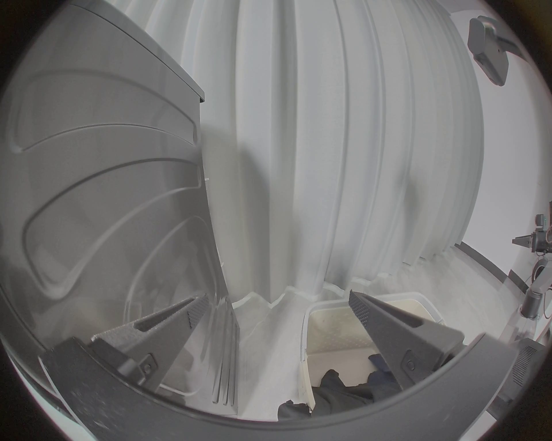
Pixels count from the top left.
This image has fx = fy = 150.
> So how far away from us is the spot at column 324, row 209 in this picture? A rough figure will do. Reply in plain English.
The camera sees the spot at column 324, row 209 at a depth of 21 inches.
> So how far away from us is the spot at column 328, row 274 in this picture? A rough figure will do. Reply in plain English.
The camera sees the spot at column 328, row 274 at a depth of 30 inches.
> So how far away from us is the spot at column 282, row 235 in this picture? A rough figure will do. Reply in plain English.
The camera sees the spot at column 282, row 235 at a depth of 23 inches.
> So how far away from us is the spot at column 364, row 167 in this picture? A rough figure will do. Reply in plain English.
The camera sees the spot at column 364, row 167 at a depth of 20 inches.
> So how far away from us is the spot at column 188, row 100 in this picture? A rough figure will do. Reply in plain English.
The camera sees the spot at column 188, row 100 at a depth of 8 inches.
> So how far away from us is the spot at column 362, row 255 in this picture? A rough figure will do. Reply in plain English.
The camera sees the spot at column 362, row 255 at a depth of 29 inches.
> How far from the camera would you say the spot at column 201, row 112 is? A rough figure will do. Reply in plain English.
The image puts the spot at column 201, row 112 at a depth of 13 inches.
